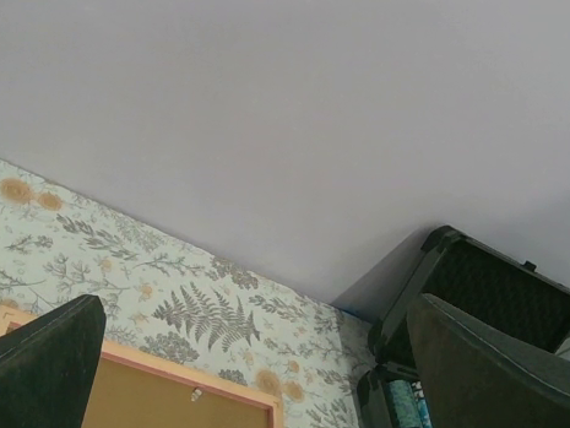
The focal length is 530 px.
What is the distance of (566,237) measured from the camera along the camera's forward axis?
785mm

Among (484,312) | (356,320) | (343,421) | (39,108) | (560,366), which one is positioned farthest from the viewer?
(356,320)

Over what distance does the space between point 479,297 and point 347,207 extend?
236 millimetres

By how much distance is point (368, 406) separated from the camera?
71.5cm

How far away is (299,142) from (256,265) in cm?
22.3

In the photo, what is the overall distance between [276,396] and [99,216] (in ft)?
1.05

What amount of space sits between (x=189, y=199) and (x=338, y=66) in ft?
0.84

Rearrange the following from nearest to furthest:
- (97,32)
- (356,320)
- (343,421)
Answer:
(97,32), (343,421), (356,320)

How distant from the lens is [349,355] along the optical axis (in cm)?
79.4

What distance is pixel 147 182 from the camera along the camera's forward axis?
2.191ft

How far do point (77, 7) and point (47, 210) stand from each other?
9.46 inches

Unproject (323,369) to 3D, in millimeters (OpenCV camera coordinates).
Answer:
(53, 220, 737)

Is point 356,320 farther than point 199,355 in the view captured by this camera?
Yes

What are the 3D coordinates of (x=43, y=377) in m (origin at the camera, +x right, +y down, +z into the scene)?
(-0.049, 0.033, 0.104)

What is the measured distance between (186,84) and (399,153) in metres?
0.27

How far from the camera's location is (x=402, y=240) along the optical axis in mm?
768

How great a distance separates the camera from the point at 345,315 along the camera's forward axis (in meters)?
0.85

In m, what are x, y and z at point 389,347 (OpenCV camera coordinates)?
(0.145, 0.187, 0.735)

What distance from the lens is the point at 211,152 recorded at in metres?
0.65

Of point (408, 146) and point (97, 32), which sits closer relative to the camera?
point (97, 32)

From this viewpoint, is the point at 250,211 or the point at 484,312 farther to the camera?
the point at 484,312

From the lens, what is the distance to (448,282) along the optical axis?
72.8cm

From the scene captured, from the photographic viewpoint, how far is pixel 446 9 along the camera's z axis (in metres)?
0.55
